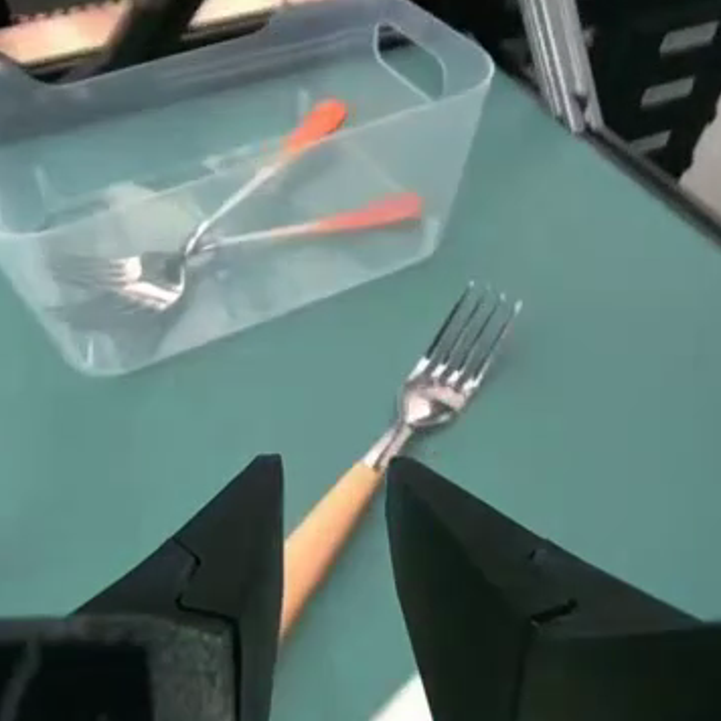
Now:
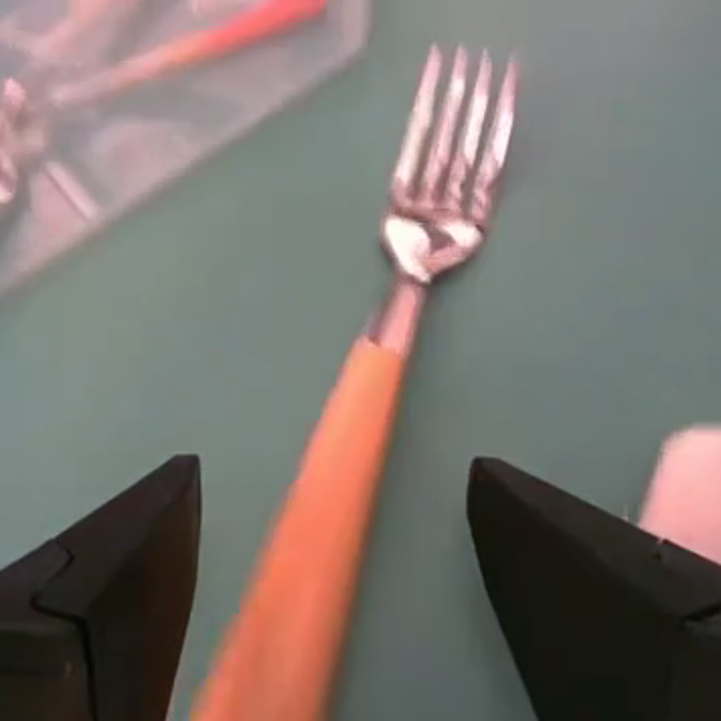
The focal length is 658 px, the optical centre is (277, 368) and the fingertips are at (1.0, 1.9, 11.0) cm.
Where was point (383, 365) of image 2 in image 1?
[368, 479]
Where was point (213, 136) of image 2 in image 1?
[319, 293]
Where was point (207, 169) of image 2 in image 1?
[307, 315]
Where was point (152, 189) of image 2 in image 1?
[269, 319]
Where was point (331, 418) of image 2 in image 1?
[325, 504]
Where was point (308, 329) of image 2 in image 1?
[332, 443]
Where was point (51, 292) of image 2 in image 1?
[190, 370]
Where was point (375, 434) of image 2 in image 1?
[349, 519]
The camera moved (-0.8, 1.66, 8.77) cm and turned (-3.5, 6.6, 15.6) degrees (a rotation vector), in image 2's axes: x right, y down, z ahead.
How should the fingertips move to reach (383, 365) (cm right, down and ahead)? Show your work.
In image 1: (368, 479)
Lens distortion: small
Without the rotation = (368, 479) rotated by (3.5, -6.6, -15.6) degrees = (313, 420)
Shift in x = 313 - 383 = -70 px
Pixels from centre = 313 - 277 = 36 px
Depth = (focal length × move right - pixels from centre × move ahead) / shift = (658 × (-0.8) - 36 × 8.77) / (-70) = (-526.4 - 315.72) / (-70) = -842.12 / (-70) = 12.0 cm
Right of the camera = (x - centre x) × depth / focal length = (383 - 277) × 12.0 / 658 = 1.9 cm
Down from the camera = (y - centre y) × depth / focal length = (365 - 368) × 12.0 / 658 = -0.1 cm
Offset = (right, down, depth) - fingertips = (1.9, -0.1, 12.0) - (1.0, 1.9, 11.0) = (0.9, -2.0, 1.0) cm
Would closing now pinch that exact spot? no
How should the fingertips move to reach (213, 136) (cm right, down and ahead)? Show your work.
In image 1: (319, 293)
Lens distortion: small
Without the rotation = (319, 293) rotated by (3.5, -6.6, -15.6) degrees = (217, 254)
Shift in y = 254 - 136 = 118 px
Pixels from centre = 254 - 368 = -114 px
Depth = (focal length × move down - pixels from centre × move ahead) / shift = (658 × 1.66 - (-114) × 8.77) / 118 = (1092.28 - (-999.78)) / 118 = 2092.06 / 118 = 17.7 cm
Right of the camera = (x - centre x) × depth / focal length = (213 - 277) × 17.7 / 658 = -1.7 cm
Down from the camera = (y - centre y) × depth / focal length = (136 - 368) × 17.7 / 658 = -6.2 cm
Offset = (right, down, depth) - fingertips = (-1.7, -6.2, 17.7) - (1.0, 1.9, 11.0) = (-2.7, -8.1, 6.7) cm
Would closing now pinch that exact spot? no
